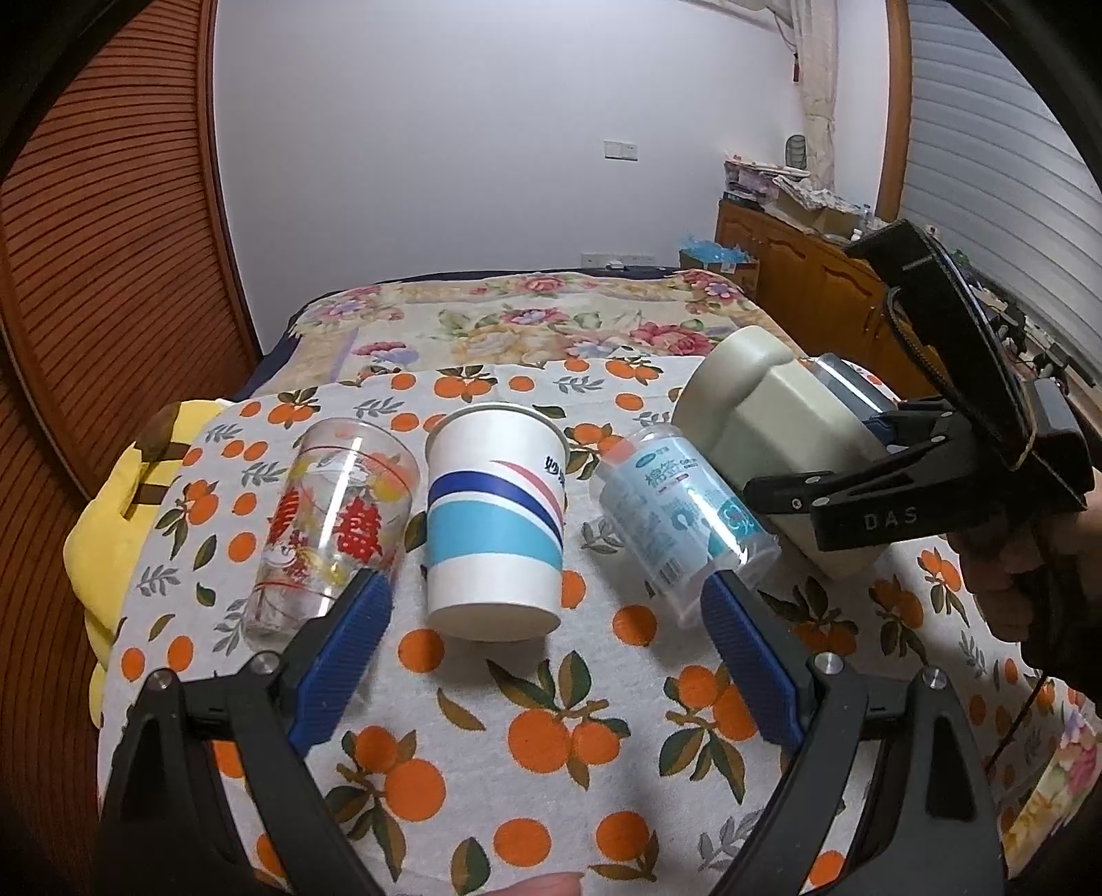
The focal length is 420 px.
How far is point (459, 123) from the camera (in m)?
1.43
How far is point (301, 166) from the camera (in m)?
1.35
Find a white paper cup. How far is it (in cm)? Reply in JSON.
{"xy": [493, 524], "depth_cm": 15.0}
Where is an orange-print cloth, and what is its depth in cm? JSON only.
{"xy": [552, 731], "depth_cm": 14.3}
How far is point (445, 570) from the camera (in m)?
0.14
